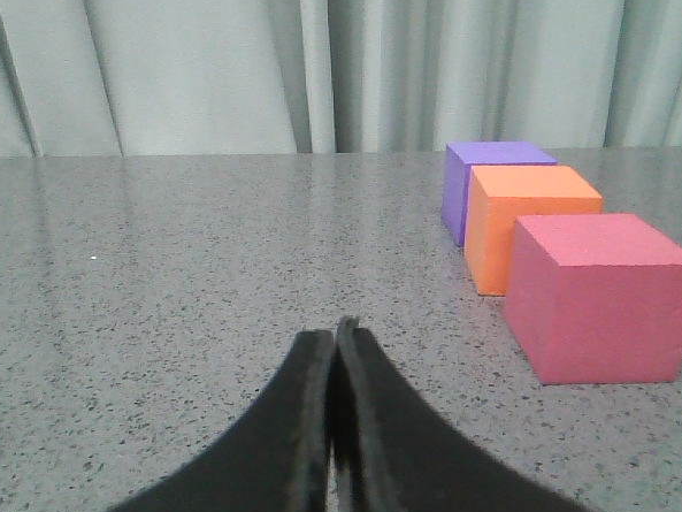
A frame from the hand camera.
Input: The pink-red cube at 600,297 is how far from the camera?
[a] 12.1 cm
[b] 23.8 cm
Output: b
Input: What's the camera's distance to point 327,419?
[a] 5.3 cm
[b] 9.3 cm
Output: b
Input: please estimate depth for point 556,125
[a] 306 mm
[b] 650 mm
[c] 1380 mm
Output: b
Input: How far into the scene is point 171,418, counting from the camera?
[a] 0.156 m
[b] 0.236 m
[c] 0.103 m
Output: b
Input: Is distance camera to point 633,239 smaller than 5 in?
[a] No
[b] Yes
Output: a
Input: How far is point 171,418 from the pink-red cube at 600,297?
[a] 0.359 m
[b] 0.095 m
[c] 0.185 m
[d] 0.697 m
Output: c
